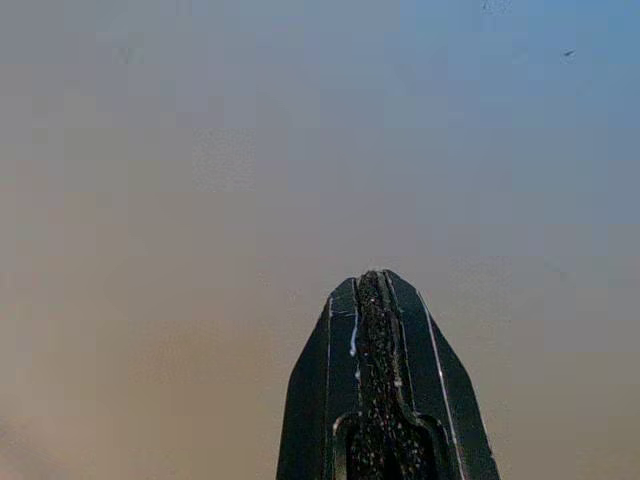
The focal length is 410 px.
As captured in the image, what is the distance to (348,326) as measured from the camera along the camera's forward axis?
0.264 feet

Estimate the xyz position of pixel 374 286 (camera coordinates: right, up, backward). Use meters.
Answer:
(0.012, -0.010, -0.090)

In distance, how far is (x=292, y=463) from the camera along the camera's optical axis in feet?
0.203

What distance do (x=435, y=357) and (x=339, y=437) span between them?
0.024 m

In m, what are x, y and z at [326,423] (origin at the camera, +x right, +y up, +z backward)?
(0.001, -0.029, -0.065)

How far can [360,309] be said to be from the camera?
8.4cm

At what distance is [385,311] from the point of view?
8.3cm

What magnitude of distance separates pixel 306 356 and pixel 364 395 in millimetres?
15

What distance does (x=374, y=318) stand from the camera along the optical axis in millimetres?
82

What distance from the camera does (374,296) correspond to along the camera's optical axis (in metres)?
0.087

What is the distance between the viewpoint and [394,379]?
70mm

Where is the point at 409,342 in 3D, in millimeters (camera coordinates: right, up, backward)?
(17, -19, -77)

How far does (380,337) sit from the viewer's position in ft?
0.255

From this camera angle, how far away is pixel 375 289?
0.291 feet
